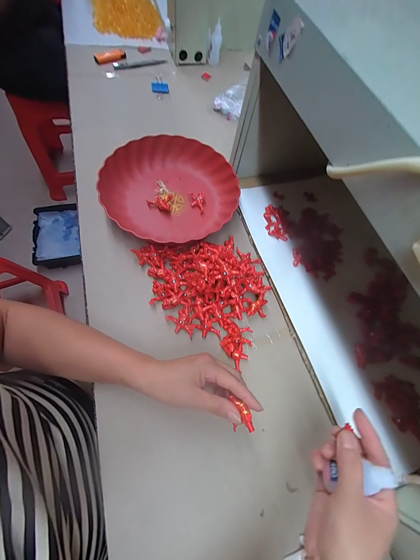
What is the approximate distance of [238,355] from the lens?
0.35 meters

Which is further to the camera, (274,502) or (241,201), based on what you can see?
(241,201)

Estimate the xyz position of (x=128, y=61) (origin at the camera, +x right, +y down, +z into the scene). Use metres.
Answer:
(-0.227, -0.609, 0.639)

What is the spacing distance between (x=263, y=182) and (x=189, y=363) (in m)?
0.40

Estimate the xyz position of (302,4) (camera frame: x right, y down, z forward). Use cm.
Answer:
(8.9, -26.4, 22.0)

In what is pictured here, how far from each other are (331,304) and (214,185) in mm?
324

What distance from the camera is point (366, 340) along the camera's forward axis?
37.0 centimetres

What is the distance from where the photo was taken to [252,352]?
362 mm

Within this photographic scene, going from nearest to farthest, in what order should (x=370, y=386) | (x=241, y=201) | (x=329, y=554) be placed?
1. (x=329, y=554)
2. (x=370, y=386)
3. (x=241, y=201)

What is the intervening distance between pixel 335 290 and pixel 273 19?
1.232ft

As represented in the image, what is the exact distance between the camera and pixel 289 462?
0.31m

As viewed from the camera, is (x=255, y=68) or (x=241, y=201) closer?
(x=255, y=68)

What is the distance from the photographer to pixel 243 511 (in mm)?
291

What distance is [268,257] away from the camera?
1.348 ft

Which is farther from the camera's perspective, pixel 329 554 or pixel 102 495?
pixel 102 495

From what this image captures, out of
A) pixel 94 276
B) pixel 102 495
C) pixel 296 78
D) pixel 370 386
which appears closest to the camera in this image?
pixel 296 78

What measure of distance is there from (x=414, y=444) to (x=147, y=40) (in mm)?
1165

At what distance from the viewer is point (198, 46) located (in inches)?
23.82

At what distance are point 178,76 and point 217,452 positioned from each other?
90.3cm

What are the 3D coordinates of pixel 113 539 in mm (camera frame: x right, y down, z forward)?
(-112, 300, 265)

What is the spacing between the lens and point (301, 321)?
1.232 feet

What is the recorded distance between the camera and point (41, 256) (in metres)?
1.13

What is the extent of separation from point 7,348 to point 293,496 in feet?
1.35
